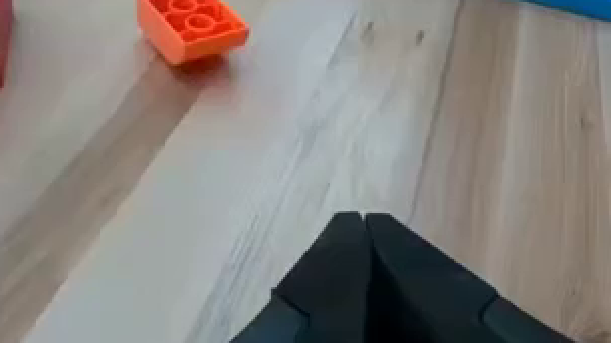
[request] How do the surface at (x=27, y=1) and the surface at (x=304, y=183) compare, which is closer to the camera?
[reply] The surface at (x=304, y=183) sits closer.
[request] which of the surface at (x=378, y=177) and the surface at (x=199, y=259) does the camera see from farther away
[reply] Looks like the surface at (x=378, y=177).
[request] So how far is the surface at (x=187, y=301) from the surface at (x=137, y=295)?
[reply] I get 15mm.
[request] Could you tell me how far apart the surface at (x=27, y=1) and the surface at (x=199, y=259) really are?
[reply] Best guess: 168mm.
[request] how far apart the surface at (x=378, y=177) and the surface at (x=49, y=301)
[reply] 123mm
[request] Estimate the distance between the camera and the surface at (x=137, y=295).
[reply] 202mm, roughly.
